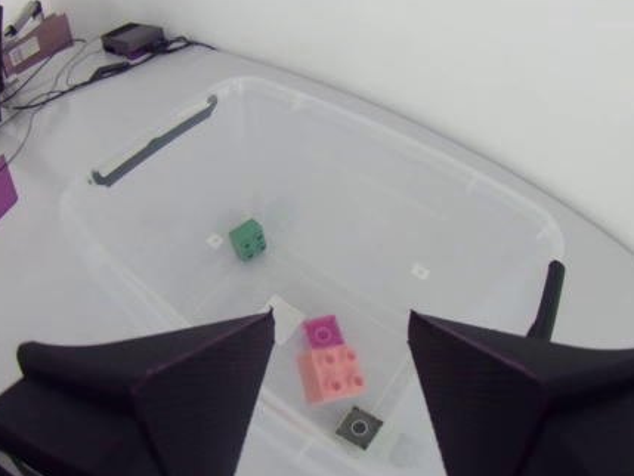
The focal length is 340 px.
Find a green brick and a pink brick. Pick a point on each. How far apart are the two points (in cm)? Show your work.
Green brick: at (249, 241), depth: about 33.4 cm
Pink brick: at (331, 374), depth: about 26.8 cm
Gap in the image plane: about 14.1 cm
Depth gap = 33.4 - 26.8 = 6.6 cm
Straight-line distance = sqrt(gap in the image plane^2 + depth gap^2) = sqrt(14.1^2 + 6.6^2) = 15.6 cm
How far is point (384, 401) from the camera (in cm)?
27.5
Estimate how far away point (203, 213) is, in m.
0.301
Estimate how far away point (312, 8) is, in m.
0.507
